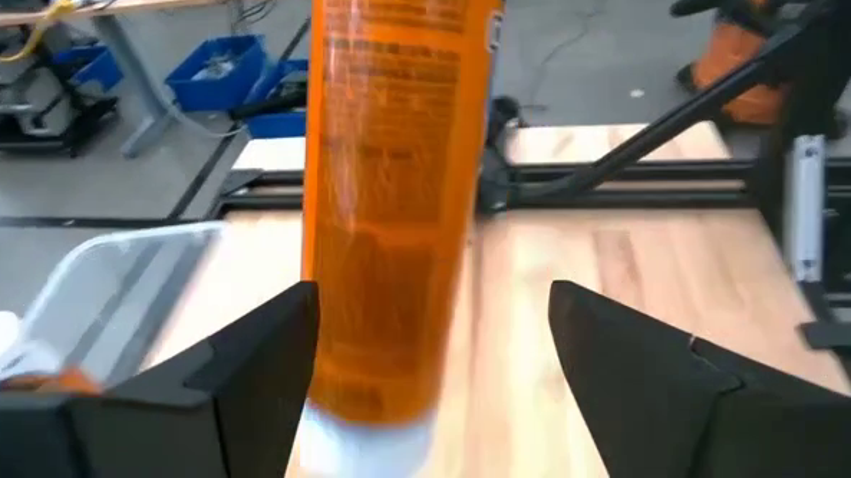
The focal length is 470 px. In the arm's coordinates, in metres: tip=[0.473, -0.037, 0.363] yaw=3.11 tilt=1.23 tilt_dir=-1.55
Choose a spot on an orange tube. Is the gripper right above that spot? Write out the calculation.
Orange tube: pixel (392, 177)
Going straight down, the gripper lands: below the picture
Gap right in the picture: about -0.008 m
Gap up in the picture: about 0.022 m
Picture right, in the arm's axes = (cos(yaw), sin(yaw)) = (cos(3.11), sin(3.11)) = (-1.000, 0.032)
Picture up, in the arm's axes = (-sin(yaw), cos(yaw)) = (-0.032, -1.000)
Move = gap right * picture right + gap up * picture up = -0.008 * (-1.000, 0.032) + 0.022 * (-0.032, -1.000) = (0.007, -0.022) m
Target = tip + move = (0.473, -0.037) + (0.007, -0.022) = (0.480, -0.059) m
Distance to move = sqrt(0.007^2 + (-0.022)^2) = 0.023 m
Lined up (within 0.02 m)? 0.023 >= 0.02, so no
